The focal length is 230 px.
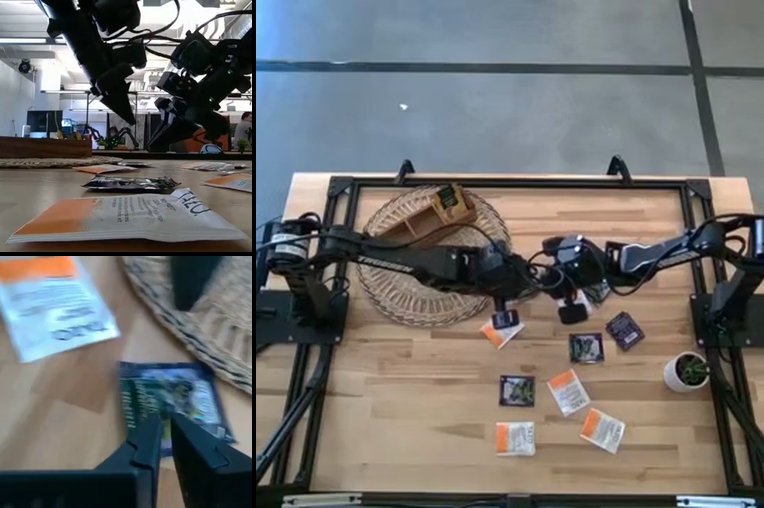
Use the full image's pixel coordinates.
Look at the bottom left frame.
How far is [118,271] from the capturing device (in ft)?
0.634

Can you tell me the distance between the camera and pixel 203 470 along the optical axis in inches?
2.44

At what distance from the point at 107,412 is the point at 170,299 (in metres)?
0.111

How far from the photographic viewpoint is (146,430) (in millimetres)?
83

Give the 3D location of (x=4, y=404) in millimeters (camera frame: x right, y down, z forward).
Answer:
(-66, 12, 130)

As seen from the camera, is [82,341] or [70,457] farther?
[82,341]

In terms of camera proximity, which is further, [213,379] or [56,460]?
[213,379]

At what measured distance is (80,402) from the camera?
140mm

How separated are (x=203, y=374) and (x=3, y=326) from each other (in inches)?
5.48

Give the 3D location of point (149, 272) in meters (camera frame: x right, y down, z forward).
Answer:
(0.021, -0.095, 0.195)

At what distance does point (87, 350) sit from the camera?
155 millimetres

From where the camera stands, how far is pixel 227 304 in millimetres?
205

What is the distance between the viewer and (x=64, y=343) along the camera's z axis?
0.494 feet

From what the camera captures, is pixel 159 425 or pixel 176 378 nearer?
pixel 159 425

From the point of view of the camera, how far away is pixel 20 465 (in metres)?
0.120

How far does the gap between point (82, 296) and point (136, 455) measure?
0.138 metres

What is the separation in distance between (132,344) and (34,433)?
8.7 centimetres
